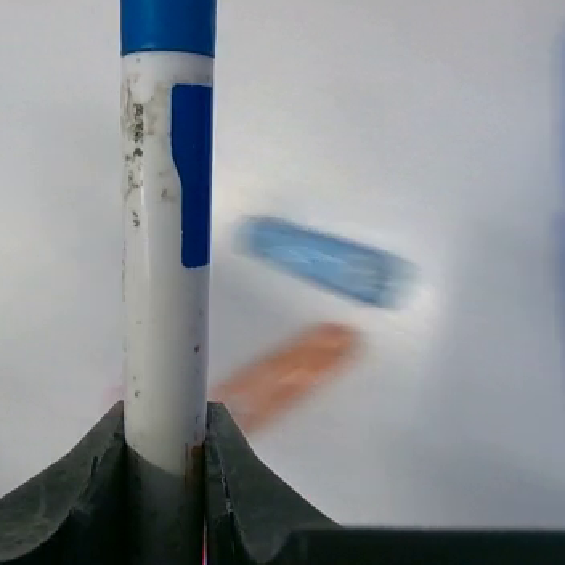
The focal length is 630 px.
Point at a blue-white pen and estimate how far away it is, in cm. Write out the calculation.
Pixel: (164, 275)
Edge pixels: (124, 309), (207, 309)
Size in the image = 207 - 124 = 83 px
Actual size ≈ 1.4 cm
Distance from the camera = focal length · actual size / size in the image = 630 · 1.4 / 83 = 10.6 cm
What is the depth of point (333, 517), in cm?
31.6
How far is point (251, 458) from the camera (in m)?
0.10
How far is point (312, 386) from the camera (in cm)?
32.2
